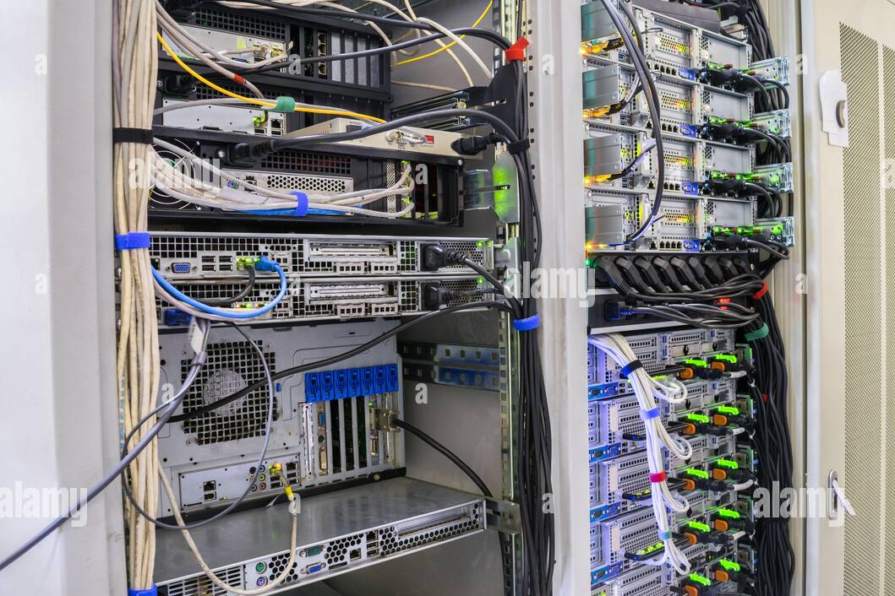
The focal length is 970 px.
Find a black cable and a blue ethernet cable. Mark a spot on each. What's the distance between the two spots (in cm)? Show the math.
Black cable: pixel (340, 355), depth ≈ 120.2 cm
Blue ethernet cable: pixel (222, 311), depth ≈ 102.7 cm
Difference in the image plane ≈ 10.2 cm
Depth difference = 120.2 - 102.7 = 17.5 cm
Distance = sqrt(difference in the image plane^2 + depth difference^2) = sqrt(10.2^2 + 17.5^2) = 20.3 cm
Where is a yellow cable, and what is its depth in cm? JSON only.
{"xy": [460, 37], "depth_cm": 141.1}
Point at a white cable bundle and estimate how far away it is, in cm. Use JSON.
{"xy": [654, 441], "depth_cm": 137.5}
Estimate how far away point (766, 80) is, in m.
1.632
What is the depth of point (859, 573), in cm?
175.1
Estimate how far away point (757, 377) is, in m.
1.672
